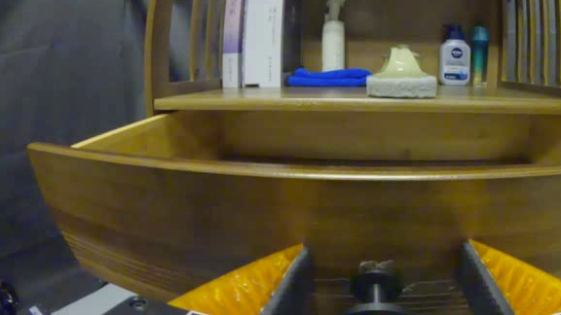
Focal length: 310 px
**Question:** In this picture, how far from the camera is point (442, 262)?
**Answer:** about 13.3 cm

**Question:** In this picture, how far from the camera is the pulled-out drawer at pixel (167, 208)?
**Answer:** about 16.9 cm

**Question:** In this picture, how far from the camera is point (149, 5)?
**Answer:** about 32.2 cm

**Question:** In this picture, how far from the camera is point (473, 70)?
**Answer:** about 51.3 cm

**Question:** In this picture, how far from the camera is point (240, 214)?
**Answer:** about 15.5 cm

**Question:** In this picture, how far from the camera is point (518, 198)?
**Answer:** about 11.2 cm

